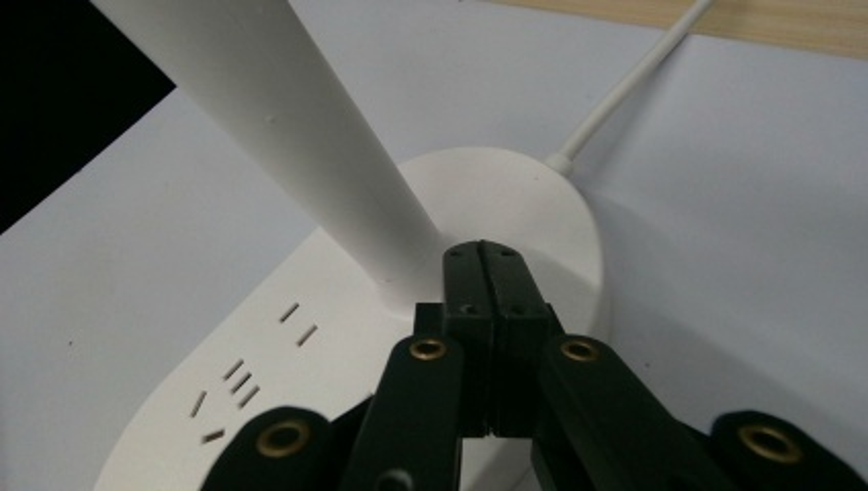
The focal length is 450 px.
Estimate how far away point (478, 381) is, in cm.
7.4
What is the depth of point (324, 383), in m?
0.123
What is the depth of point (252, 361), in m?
0.138
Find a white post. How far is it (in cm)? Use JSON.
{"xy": [234, 48], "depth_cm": 6.5}
